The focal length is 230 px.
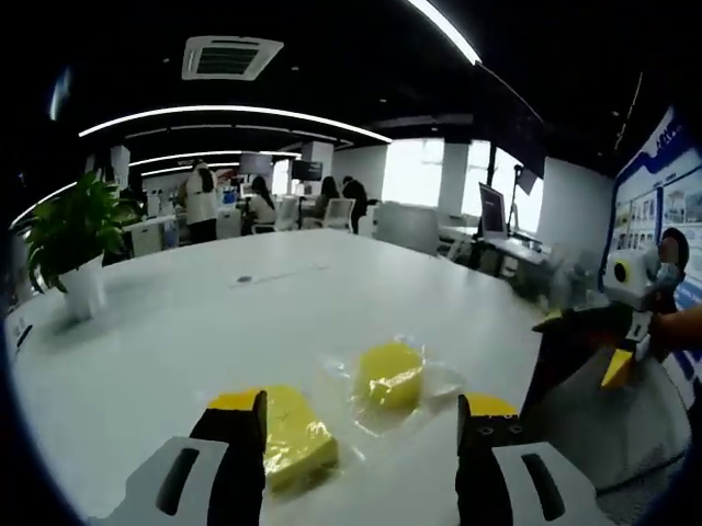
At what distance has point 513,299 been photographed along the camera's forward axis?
563 mm

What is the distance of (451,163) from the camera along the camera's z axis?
4.200 m

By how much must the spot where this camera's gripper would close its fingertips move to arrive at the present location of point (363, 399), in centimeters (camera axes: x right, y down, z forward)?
(0.3, 7.4, 11.3)

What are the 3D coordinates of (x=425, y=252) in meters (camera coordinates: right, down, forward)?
(0.438, -0.247, 1.605)

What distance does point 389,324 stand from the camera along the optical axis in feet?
1.307

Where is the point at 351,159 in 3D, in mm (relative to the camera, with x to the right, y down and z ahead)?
(-331, -3563, 5770)

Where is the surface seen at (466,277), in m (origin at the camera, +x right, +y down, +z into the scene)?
(0.331, -0.031, 0.695)

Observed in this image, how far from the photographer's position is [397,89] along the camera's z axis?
2474mm

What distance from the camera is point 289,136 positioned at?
501.6cm

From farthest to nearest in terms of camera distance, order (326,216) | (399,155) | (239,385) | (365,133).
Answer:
(399,155)
(365,133)
(326,216)
(239,385)

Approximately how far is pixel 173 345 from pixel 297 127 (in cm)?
569.3

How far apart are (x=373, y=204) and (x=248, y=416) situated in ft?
15.204

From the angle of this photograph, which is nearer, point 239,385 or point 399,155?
point 239,385

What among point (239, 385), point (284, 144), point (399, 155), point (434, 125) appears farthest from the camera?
point (284, 144)

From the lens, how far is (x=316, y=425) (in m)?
0.160

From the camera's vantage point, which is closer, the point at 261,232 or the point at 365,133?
the point at 261,232

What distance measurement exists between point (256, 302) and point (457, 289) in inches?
19.41

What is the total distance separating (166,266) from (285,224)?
2323mm

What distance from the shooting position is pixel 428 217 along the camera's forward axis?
156.9 cm

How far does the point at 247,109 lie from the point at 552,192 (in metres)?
5.489

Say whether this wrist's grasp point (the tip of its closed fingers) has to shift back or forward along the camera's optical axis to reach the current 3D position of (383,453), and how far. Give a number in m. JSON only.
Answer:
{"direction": "forward", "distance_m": 0.053}

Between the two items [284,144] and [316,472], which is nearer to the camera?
[316,472]

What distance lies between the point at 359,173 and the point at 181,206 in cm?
477.3

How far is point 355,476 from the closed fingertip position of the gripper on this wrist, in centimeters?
11.6

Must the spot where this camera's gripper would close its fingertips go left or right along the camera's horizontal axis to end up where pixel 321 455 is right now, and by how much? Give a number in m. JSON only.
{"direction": "left", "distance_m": 0.029}

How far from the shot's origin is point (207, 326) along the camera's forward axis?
323mm

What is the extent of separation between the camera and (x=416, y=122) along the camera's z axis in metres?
3.471
